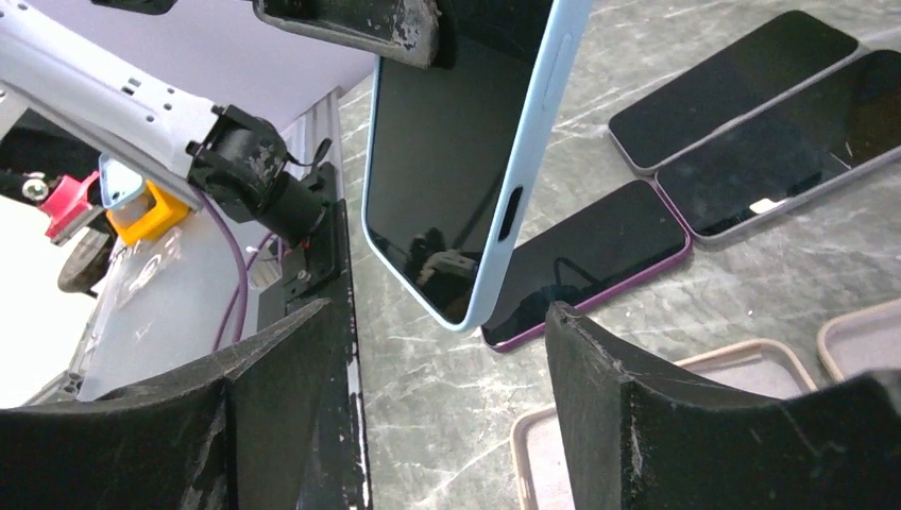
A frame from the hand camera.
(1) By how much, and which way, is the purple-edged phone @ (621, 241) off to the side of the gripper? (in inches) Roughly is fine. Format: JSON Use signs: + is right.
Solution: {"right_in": 4}
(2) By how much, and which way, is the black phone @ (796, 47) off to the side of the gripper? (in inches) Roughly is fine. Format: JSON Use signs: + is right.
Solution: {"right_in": 9}
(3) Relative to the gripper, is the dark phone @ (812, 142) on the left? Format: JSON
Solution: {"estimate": false}
